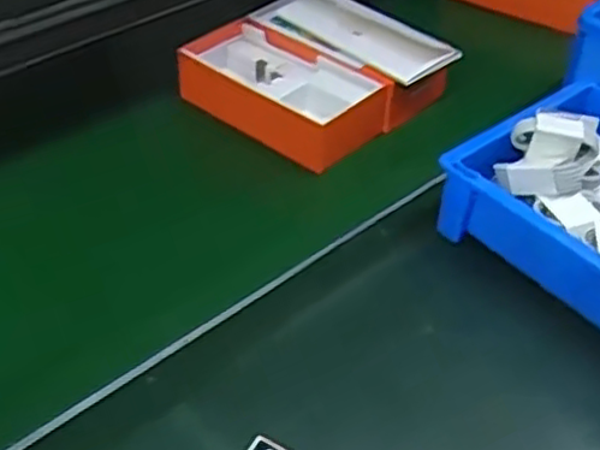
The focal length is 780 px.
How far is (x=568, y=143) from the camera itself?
23.50 inches

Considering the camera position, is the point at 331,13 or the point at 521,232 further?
the point at 331,13

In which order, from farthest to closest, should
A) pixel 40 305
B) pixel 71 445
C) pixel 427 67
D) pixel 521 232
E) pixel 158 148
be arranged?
pixel 158 148, pixel 40 305, pixel 427 67, pixel 521 232, pixel 71 445

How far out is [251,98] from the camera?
0.718 meters

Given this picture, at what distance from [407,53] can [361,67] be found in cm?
4.5

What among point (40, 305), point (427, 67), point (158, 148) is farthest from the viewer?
point (158, 148)

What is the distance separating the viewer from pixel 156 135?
1016 millimetres

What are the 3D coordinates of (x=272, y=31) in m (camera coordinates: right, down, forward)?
(-0.028, -0.194, 0.800)

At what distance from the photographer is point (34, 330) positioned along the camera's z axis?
0.841 meters

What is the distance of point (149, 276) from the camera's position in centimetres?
88.8

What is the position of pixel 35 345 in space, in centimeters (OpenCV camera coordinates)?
(-28.1, 12.8, 83.0)

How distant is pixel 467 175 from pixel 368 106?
15.7 centimetres

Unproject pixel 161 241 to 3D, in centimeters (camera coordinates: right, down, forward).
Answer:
(-16.1, 1.9, 91.4)

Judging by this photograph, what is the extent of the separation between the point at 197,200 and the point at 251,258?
0.354ft

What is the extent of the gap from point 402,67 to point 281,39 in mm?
137

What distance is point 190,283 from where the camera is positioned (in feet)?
2.890

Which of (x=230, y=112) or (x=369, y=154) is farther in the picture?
(x=369, y=154)

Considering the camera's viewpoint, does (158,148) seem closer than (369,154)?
No

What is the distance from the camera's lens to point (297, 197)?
2.979 feet

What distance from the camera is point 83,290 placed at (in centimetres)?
87.8

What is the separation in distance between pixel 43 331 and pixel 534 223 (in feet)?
1.761

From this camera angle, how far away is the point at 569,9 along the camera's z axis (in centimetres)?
90.9

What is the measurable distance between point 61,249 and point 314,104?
352 millimetres
